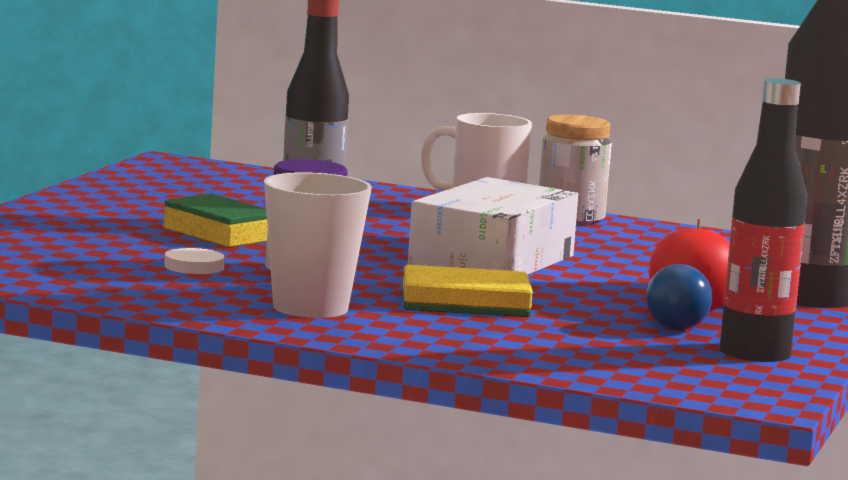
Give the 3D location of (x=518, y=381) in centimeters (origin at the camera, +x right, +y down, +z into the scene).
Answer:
(7.4, 11.1, 196.4)

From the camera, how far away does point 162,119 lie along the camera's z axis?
560.4 cm

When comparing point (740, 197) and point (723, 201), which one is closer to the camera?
point (740, 197)

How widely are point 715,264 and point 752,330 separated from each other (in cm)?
12.5

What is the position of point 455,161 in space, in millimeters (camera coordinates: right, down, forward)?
(32, -80, 2541)

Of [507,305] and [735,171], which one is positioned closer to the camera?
[507,305]

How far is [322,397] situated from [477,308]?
84.6 cm

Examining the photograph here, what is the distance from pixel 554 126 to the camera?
252.7 centimetres

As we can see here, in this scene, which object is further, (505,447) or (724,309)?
(505,447)

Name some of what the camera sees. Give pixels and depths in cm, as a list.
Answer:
- box (493, 226): 226.4 cm
- sponge (467, 290): 215.6 cm

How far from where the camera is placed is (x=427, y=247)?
7.546 ft

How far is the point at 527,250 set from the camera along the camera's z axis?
2306mm

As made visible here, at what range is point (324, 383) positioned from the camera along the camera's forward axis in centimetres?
201.7

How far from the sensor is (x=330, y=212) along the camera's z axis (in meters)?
2.082

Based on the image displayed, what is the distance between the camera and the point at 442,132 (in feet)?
8.389

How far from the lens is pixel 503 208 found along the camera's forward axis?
90.33 inches

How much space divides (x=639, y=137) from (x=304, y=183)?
28.31 inches

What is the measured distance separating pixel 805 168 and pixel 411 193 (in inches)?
21.00
